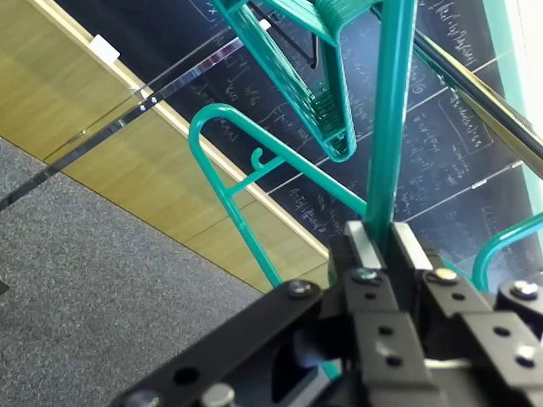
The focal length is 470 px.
Between pixel (199, 311) and pixel (80, 198), the more distant from the lens is pixel (199, 311).
Between pixel (243, 122) and pixel (77, 280), the more distant from the lens is pixel (77, 280).
Between pixel (20, 325) and pixel (166, 319), the more distant from the lens is pixel (166, 319).
The estimated distance from pixel (166, 319) to pixel (82, 359) is 0.66 metres.
The z-distance from the camera to pixel (82, 359) is 1.97 metres.
